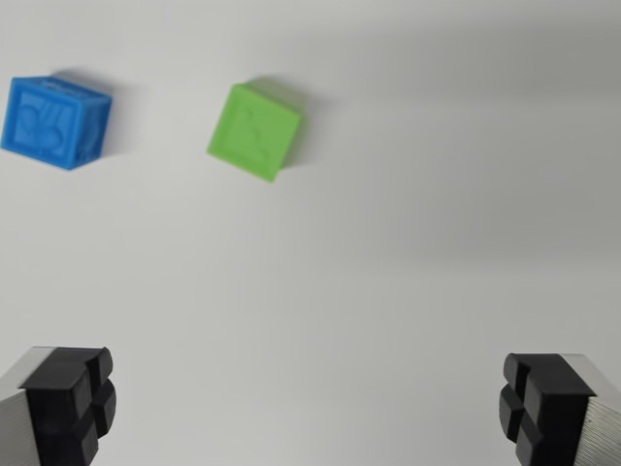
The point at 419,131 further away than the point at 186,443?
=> No
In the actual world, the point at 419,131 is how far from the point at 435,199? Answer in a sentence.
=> The vector from the point at 419,131 to the point at 435,199 has a length of 60 millimetres.
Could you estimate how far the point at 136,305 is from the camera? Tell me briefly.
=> The point at 136,305 is at a depth of 461 millimetres.
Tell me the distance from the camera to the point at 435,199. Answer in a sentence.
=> Seen from the camera, the point at 435,199 lies at a depth of 426 millimetres.
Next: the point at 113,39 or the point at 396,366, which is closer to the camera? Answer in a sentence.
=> Between the point at 113,39 and the point at 396,366, the one that comes first in depth is the point at 113,39.
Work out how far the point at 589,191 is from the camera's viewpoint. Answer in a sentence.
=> The point at 589,191 has a depth from the camera of 423 millimetres.
